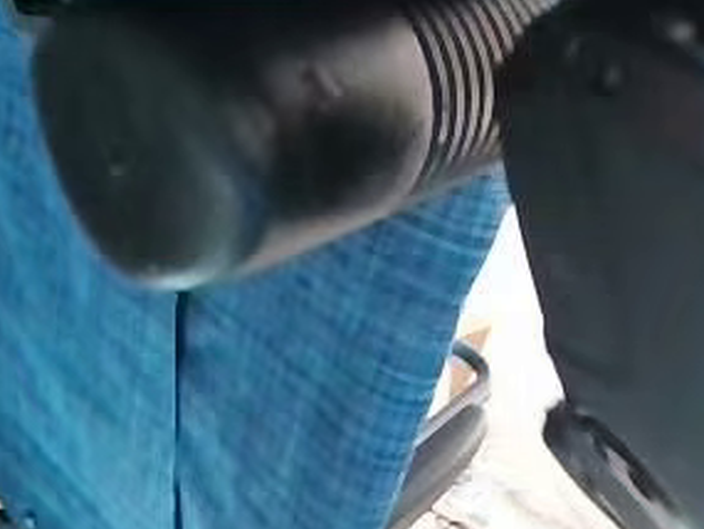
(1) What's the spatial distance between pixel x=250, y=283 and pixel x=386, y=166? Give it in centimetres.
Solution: Approximately 17.0 centimetres
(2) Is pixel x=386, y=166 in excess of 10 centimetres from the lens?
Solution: No
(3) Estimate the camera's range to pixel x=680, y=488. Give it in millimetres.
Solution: Approximately 81 millimetres
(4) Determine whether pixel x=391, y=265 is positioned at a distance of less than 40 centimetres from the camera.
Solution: Yes
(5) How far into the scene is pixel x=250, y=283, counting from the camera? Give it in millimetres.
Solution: Approximately 247 millimetres
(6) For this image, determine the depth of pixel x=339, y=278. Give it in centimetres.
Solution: Approximately 22.1 centimetres
